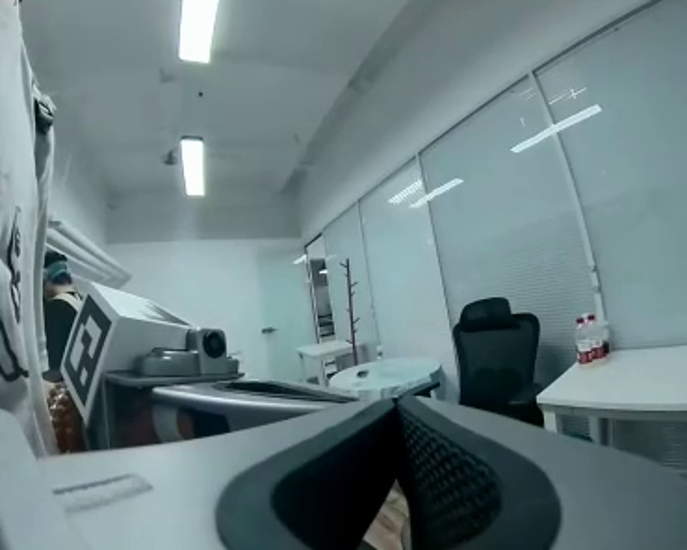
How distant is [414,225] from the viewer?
229.2cm

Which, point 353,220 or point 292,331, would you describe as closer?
point 353,220

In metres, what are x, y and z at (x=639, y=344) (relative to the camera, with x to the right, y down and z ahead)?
(1.350, 0.349, 0.845)

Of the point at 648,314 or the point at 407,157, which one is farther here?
the point at 407,157

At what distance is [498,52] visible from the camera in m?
1.356

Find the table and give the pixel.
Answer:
(669, 376)

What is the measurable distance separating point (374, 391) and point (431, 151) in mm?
1814

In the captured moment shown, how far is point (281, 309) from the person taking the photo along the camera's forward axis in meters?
4.661

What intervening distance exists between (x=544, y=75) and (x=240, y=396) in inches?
76.21

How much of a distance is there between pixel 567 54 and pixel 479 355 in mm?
1803

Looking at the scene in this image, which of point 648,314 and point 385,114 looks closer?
point 648,314

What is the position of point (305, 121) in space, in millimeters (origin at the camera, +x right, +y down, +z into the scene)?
(-505, -1806, 3149)

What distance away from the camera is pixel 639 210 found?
2.676 feet

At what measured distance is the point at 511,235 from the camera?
4.868 ft

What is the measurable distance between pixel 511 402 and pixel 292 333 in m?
4.090

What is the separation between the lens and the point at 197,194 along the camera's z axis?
10.950ft

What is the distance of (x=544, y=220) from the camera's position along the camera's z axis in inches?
50.28

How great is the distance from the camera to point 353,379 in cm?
194.1
